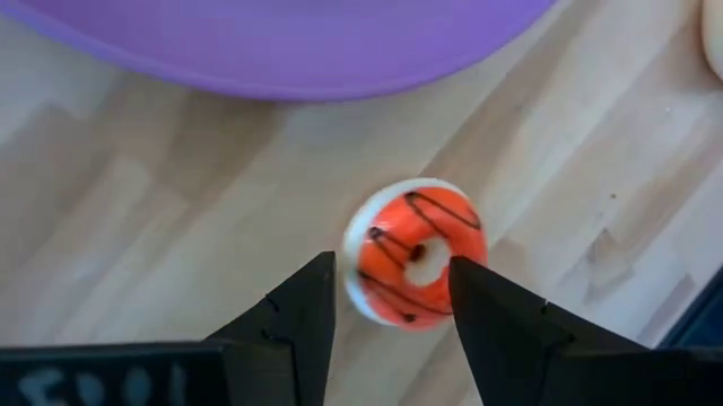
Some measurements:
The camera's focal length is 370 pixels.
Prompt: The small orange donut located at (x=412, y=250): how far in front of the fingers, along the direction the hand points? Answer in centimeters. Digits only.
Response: 1.1

